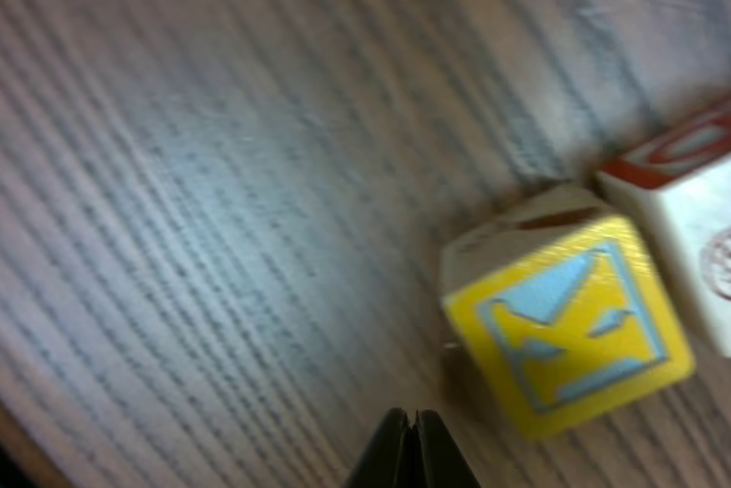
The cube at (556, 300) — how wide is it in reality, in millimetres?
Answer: 30 millimetres.
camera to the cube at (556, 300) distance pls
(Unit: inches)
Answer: 2.9 inches.
